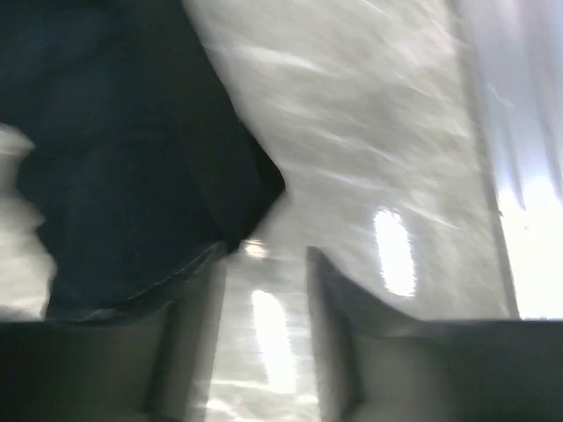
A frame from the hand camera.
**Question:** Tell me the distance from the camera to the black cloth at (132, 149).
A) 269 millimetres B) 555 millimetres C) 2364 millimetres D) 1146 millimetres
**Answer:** A

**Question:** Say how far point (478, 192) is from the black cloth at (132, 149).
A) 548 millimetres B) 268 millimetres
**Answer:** B

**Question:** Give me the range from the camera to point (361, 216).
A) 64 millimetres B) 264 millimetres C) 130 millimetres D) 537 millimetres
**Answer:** B

